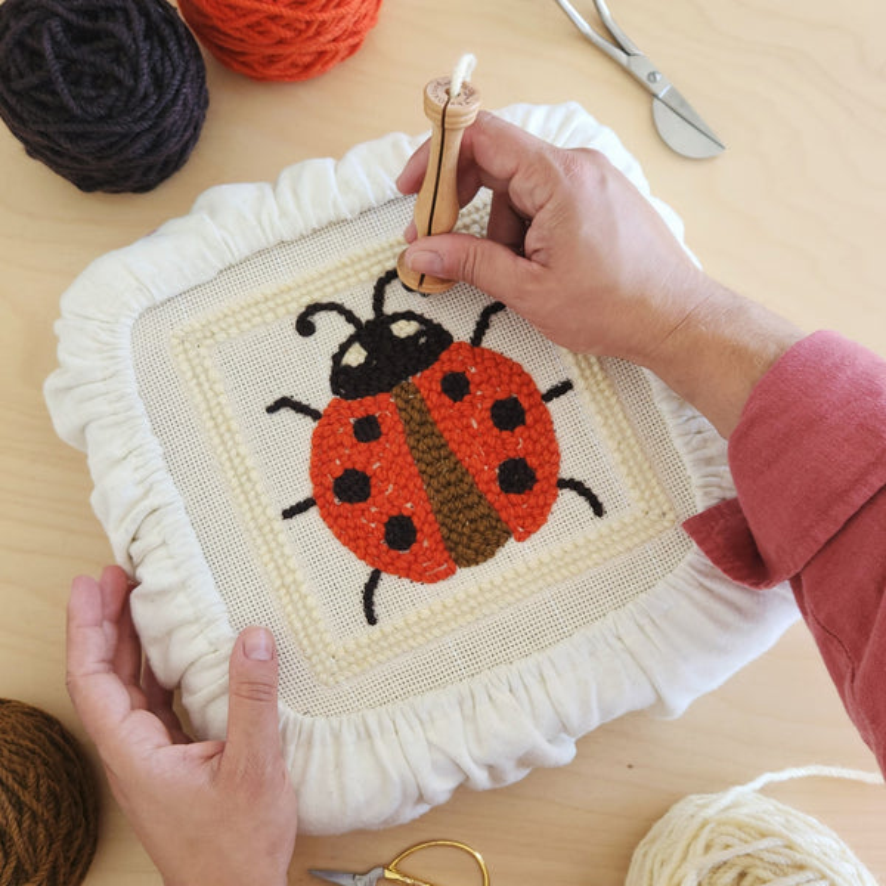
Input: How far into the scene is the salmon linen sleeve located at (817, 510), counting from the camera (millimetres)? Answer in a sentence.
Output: The camera is 548 mm from the salmon linen sleeve located at (817, 510).
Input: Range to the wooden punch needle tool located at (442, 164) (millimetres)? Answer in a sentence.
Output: It's roughly 564 mm from the lens.
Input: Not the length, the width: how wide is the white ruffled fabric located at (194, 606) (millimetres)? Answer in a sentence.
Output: I'd put it at 330 mm.
